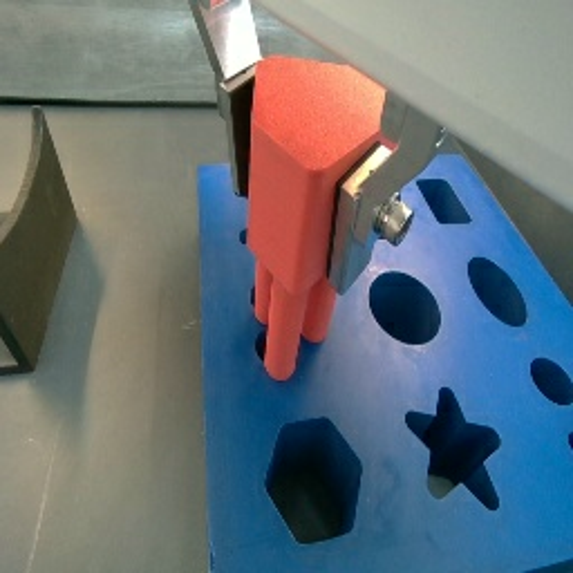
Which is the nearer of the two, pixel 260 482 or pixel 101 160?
pixel 260 482

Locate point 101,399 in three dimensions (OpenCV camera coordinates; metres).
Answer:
(-0.111, 0.053, 0.216)

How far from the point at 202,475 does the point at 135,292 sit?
0.12 m

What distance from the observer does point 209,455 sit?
0.502ft

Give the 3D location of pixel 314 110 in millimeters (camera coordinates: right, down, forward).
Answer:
(12, -48, 126)

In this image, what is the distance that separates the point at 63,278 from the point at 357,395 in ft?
0.74

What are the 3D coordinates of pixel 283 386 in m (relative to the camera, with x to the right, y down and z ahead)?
(0.002, 0.037, 0.174)

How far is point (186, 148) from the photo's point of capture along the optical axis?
369mm

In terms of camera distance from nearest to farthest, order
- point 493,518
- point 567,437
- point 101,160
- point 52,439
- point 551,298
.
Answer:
point 493,518
point 567,437
point 52,439
point 551,298
point 101,160

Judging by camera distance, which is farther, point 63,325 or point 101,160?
point 101,160

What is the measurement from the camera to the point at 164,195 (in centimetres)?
32.4

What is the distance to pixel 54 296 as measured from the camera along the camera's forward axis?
0.25 metres

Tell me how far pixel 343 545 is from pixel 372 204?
3.97 inches

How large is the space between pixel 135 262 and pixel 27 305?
0.254 ft

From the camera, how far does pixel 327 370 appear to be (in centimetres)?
18.1

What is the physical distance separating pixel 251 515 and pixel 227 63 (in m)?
0.14

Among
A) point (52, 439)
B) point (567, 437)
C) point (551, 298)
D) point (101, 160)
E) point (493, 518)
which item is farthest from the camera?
point (101, 160)

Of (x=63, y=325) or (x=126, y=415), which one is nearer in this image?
(x=126, y=415)

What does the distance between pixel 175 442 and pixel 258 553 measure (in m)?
0.09

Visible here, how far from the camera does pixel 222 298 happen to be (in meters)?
0.20

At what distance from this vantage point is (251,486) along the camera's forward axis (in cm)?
14.8

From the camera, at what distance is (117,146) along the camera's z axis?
361 millimetres

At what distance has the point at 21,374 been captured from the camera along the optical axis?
0.22 meters
